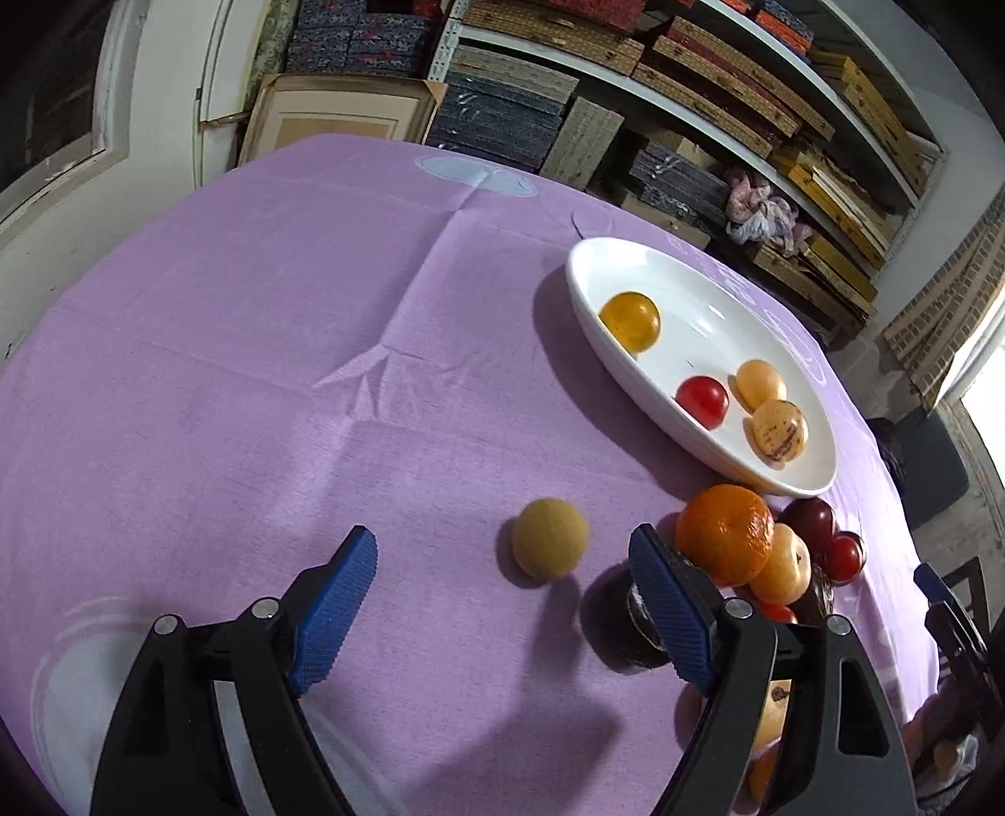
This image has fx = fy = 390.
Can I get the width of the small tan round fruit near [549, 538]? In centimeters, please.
2.8
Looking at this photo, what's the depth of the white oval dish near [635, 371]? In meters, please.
0.173
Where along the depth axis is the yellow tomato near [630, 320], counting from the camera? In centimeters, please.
20.6
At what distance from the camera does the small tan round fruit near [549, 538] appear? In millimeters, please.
127
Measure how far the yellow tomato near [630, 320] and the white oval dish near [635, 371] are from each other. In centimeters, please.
4.8
